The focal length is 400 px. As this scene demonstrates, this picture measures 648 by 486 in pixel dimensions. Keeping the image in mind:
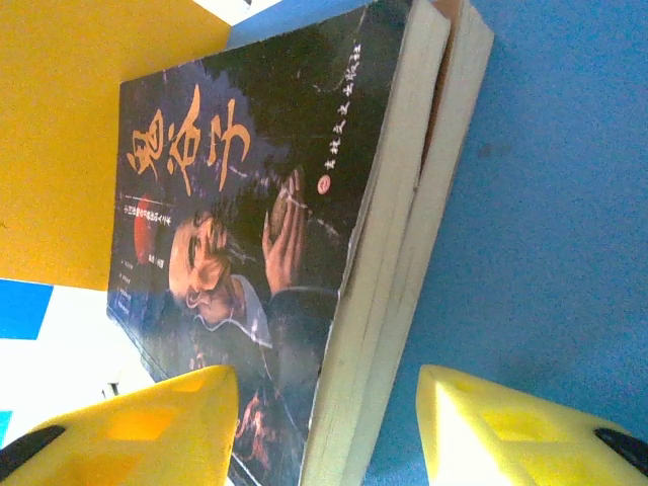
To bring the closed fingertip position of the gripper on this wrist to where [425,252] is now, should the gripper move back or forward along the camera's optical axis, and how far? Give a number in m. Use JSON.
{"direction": "forward", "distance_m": 0.022}

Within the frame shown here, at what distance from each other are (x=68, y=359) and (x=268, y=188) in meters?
0.719

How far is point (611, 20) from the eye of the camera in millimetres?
96

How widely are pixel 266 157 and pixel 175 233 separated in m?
0.073

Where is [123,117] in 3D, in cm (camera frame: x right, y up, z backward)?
(-12.1, 7.6, -24.0)

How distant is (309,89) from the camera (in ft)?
0.374

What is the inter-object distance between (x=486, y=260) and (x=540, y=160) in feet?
0.095

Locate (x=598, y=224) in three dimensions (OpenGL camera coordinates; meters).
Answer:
(0.062, 0.004, -0.088)

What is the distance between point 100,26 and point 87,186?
9.2cm

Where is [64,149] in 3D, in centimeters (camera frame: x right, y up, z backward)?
(-14.8, 5.4, -22.6)

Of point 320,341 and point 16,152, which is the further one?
point 16,152

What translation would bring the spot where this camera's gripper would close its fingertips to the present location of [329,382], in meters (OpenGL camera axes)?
(0.001, -0.002, -0.007)

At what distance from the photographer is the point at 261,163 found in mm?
130

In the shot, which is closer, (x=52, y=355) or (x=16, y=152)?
(x=16, y=152)

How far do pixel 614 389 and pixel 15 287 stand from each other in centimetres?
73.7

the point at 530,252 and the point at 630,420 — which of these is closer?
the point at 630,420

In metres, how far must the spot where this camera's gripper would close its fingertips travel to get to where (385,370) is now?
0.027

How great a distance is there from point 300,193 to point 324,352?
0.044 metres

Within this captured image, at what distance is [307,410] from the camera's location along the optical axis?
0.336ft

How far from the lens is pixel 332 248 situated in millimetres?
102

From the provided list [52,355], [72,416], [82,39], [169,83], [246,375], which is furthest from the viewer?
[52,355]

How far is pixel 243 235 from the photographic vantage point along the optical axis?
13.4 cm

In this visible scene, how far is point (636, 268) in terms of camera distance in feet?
0.267

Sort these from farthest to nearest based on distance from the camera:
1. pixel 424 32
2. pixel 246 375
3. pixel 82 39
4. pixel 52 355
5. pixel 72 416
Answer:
pixel 52 355 → pixel 82 39 → pixel 246 375 → pixel 424 32 → pixel 72 416

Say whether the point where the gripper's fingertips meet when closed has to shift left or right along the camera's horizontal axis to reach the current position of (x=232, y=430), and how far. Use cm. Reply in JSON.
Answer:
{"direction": "left", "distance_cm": 2.2}

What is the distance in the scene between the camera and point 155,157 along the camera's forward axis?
0.201 meters

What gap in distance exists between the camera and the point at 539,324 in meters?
0.093
